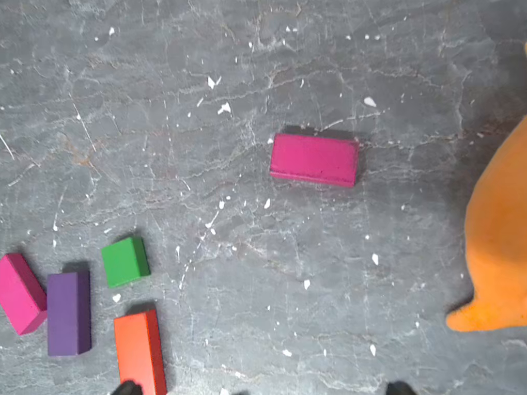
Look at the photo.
> Width of the magenta rectangular block at (315,160) please.
30 mm
> Estimate the green square at (126,263)'s real width, not how big it looks in the image.
33 mm
> Roughly how far is the magenta rectangular block at (315,160) from the green square at (126,263) in the actual scene?
162 mm
> Report the depth value at the green square at (126,263).
270 mm
> How far is the magenta rectangular block at (315,160) from me, looking through this camera?
244 mm
